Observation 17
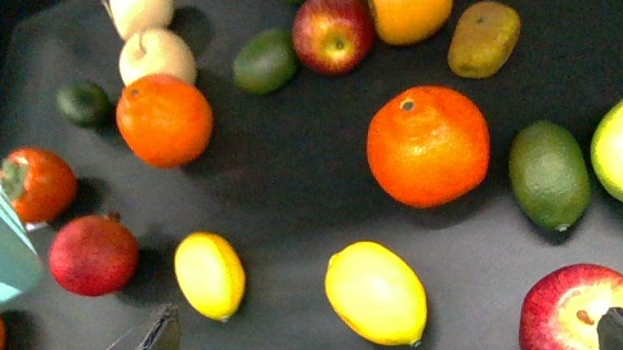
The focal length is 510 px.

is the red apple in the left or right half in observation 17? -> Right
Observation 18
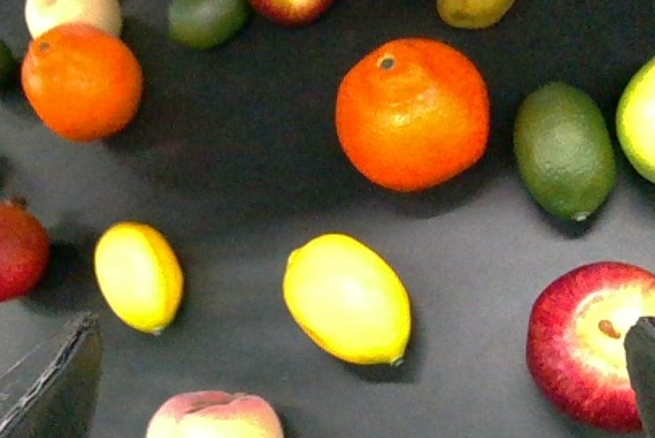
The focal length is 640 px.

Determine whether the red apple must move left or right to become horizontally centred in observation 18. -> Left
